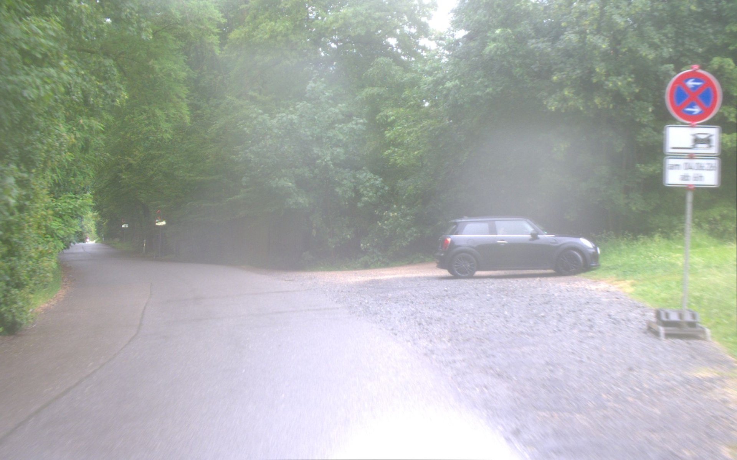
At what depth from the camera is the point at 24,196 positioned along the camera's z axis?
16853 millimetres

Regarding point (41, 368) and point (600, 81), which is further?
point (600, 81)

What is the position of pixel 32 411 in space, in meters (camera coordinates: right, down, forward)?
(-2.81, 1.56, 11.11)

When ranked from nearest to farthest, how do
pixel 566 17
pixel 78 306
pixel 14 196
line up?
pixel 14 196, pixel 78 306, pixel 566 17

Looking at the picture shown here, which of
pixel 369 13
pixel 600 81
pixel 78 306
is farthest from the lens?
pixel 369 13

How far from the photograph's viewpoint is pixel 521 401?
10.6 meters

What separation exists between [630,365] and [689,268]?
45.1 feet

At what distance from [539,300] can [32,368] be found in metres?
9.61

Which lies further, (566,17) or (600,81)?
(600,81)

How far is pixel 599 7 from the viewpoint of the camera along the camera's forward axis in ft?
113

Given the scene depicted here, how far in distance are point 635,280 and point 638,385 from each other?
14854 millimetres

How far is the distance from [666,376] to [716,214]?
2496cm

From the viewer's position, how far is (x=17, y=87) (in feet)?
55.9

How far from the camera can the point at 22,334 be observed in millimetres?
20533

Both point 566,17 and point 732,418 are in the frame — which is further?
point 566,17

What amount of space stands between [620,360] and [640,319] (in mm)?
4468

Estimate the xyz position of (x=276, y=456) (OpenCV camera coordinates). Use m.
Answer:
(-0.56, 1.45, 8.27)

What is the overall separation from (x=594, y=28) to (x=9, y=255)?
2024cm

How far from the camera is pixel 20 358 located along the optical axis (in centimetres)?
1657

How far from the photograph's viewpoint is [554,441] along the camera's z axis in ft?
29.1

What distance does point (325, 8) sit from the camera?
155 feet

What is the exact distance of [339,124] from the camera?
138 feet

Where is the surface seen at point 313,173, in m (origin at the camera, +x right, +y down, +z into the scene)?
(-1.67, -1.64, 41.96)
